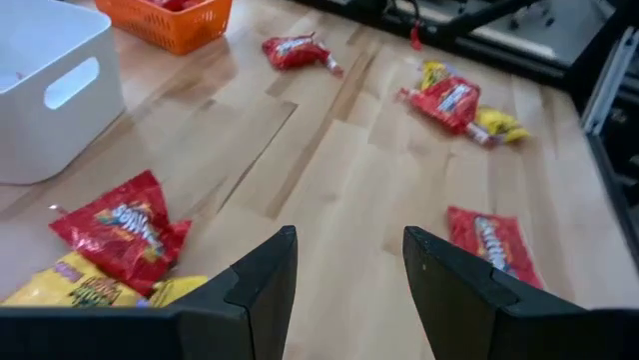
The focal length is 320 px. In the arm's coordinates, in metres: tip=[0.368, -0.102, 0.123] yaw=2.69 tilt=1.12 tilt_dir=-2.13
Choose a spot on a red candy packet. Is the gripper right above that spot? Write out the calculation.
Red candy packet: pixel (118, 230)
Spot straight below the gripper: (292, 352)
Offset right in the picture ~ -0.124 m
Offset up in the picture ~ 0.062 m
Picture right, in the arm's axes = (cos(yaw), sin(yaw)) = (cos(2.69), sin(2.69)) = (-0.900, 0.436)
Picture up, in the arm's axes = (-sin(yaw), cos(yaw)) = (-0.436, -0.900)
Move = offset right * picture right + offset up * picture up = -0.124 * (-0.900, 0.436) + 0.062 * (-0.436, -0.900) = (0.085, -0.110) m
Target = tip + move = (0.368, -0.102) + (0.085, -0.110) = (0.453, -0.212) m
Distance to move = sqrt(0.085**2 + (-0.110)**2) = 0.139 m
Lined up (within 0.02 m)? 0.139 >= 0.02, so no
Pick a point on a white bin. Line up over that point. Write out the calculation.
White bin: pixel (61, 88)
Spot straight below the gripper: (292, 352)
Offset right in the picture ~ -0.193 m
Offset up in the picture ~ 0.152 m
Picture right, in the arm's axes = (cos(yaw), sin(yaw)) = (cos(2.69), sin(2.69)) = (-0.900, 0.436)
Picture up, in the arm's axes = (-sin(yaw), cos(yaw)) = (-0.436, -0.900)
Move = offset right * picture right + offset up * picture up = -0.193 * (-0.900, 0.436) + 0.152 * (-0.436, -0.900) = (0.107, -0.221) m
Target = tip + move = (0.368, -0.102) + (0.107, -0.221) = (0.475, -0.323) m
Distance to move = sqrt(0.107**2 + (-0.221)**2) = 0.246 m
Lined up before moving (within 0.02 m)? 0.246 >= 0.02, so no
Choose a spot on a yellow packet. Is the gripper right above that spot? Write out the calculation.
Yellow packet: pixel (174, 288)
Spot straight below the gripper: (292, 352)
Offset right in the picture ~ -0.078 m
Offset up in the picture ~ 0.029 m
Picture right, in the arm's axes = (cos(yaw), sin(yaw)) = (cos(2.69), sin(2.69)) = (-0.900, 0.436)
Picture up, in the arm's axes = (-sin(yaw), cos(yaw)) = (-0.436, -0.900)
Move = offset right * picture right + offset up * picture up = -0.078 * (-0.900, 0.436) + 0.029 * (-0.436, -0.900) = (0.058, -0.060) m
Target = tip + move = (0.368, -0.102) + (0.058, -0.060) = (0.426, -0.162) m
Distance to move = sqrt(0.058**2 + (-0.060)**2) = 0.083 m
Lined up (within 0.02 m)? 0.083 >= 0.02, so no
